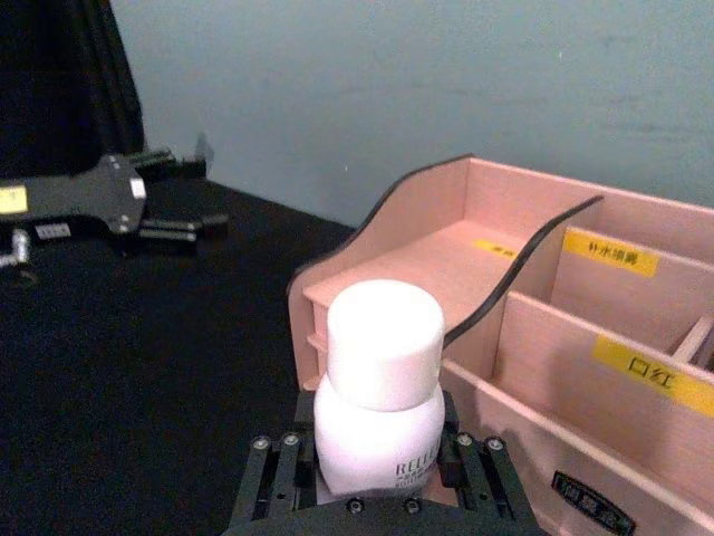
What depth does the camera see the bottle at 374,391 at in meters?
0.115 metres
Quick one: depth of point 420,423 in meters?
0.121 metres
What depth would a depth sensor at the camera report for point 146,124 in meters?
0.865 metres
Compute the depth of point 164,111 in camera coordinates. I need it in meters.
0.798 metres
